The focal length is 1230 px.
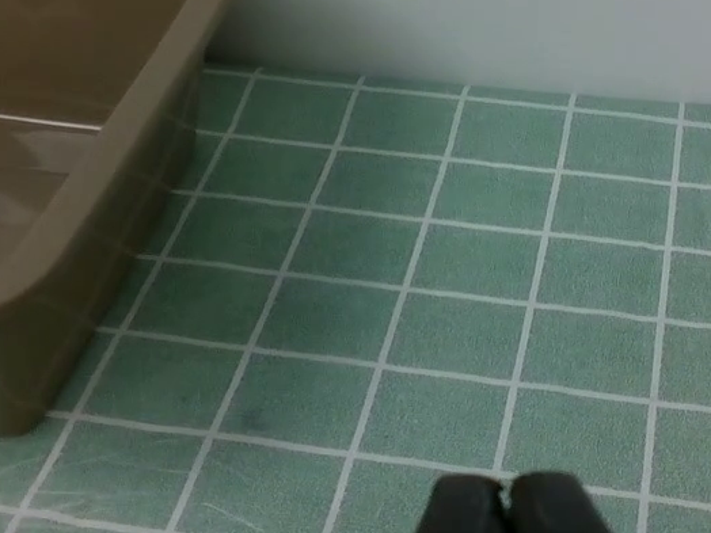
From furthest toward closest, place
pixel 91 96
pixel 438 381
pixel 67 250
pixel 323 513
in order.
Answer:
pixel 91 96 → pixel 438 381 → pixel 323 513 → pixel 67 250

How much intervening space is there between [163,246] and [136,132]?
0.10 metres

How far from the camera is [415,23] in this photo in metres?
0.54

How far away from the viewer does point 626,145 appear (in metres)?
0.52

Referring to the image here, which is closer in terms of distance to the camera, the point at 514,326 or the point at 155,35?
the point at 514,326

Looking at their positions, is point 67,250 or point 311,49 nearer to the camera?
point 67,250

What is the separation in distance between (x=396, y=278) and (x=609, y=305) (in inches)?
3.17

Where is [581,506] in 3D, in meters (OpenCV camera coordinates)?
(0.020, 0.021, 0.106)

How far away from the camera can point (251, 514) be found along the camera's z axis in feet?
1.28

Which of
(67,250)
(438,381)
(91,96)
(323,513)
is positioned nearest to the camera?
(67,250)

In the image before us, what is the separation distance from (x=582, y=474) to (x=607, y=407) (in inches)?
1.15

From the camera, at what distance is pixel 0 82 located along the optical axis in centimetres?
54.2

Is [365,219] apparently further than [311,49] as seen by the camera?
No

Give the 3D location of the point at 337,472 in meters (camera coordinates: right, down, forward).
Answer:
(-0.006, 0.067, 0.401)

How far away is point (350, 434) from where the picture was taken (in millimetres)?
412

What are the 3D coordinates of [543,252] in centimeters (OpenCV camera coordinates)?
(7.2, -0.5, 47.0)

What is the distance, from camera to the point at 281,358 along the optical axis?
0.44m

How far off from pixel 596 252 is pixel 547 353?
0.06 m

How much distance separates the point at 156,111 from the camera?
1.315 ft

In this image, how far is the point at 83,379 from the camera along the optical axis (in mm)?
438

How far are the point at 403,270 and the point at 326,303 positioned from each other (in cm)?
3.3

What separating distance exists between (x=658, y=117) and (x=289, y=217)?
16.9 centimetres

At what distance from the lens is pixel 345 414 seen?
1.371ft
